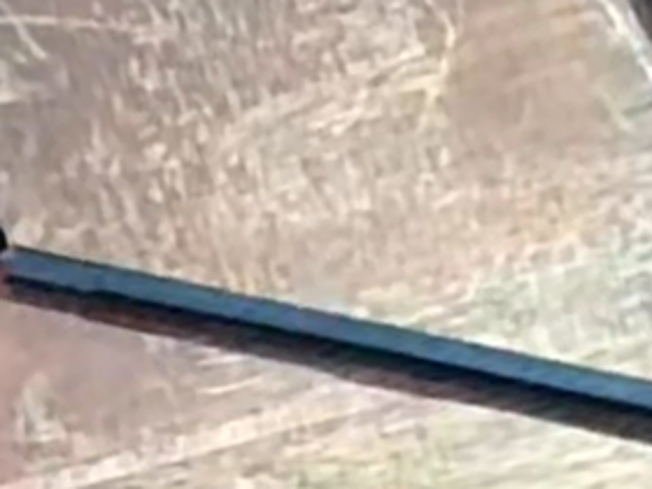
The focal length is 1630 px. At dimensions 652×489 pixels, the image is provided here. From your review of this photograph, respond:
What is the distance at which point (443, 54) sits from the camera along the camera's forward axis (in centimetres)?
39.9

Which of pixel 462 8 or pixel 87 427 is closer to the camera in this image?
pixel 87 427

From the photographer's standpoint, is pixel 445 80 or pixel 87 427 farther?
pixel 445 80

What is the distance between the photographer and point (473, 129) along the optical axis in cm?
39.0

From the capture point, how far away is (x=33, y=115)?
38.4cm

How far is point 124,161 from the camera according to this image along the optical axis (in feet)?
1.248

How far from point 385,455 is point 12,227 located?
9.9 cm

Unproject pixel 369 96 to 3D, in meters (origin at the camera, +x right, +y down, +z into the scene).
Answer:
(0.010, -0.035, 0.392)

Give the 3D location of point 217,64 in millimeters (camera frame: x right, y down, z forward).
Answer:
(-26, -44, 394)

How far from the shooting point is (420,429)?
357mm

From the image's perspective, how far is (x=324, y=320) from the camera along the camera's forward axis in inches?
14.29

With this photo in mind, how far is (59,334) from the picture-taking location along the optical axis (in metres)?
0.358

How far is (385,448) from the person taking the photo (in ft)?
1.162

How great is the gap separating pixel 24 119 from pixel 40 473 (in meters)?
0.089

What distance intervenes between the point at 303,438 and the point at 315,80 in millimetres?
91

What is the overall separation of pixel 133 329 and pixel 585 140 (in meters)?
0.116

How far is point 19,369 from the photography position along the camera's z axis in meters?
0.354

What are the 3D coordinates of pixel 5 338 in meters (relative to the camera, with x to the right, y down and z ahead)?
(-0.071, 0.021, 0.356)

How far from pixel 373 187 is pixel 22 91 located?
0.087m

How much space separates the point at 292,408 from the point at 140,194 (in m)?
0.063
